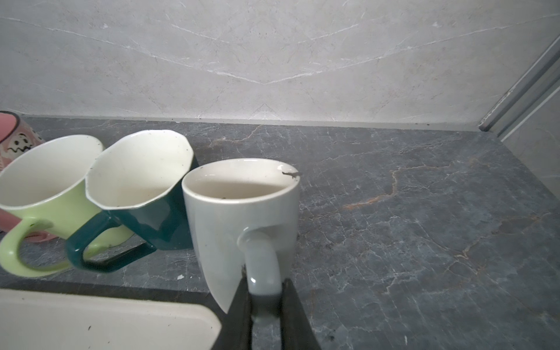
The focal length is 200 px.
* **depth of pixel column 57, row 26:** 32 centimetres.
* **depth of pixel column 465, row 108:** 36 centimetres.
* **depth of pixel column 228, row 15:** 29 centimetres.
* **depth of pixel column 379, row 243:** 24 centimetres.
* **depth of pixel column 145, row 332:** 18 centimetres.
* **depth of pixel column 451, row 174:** 30 centimetres.
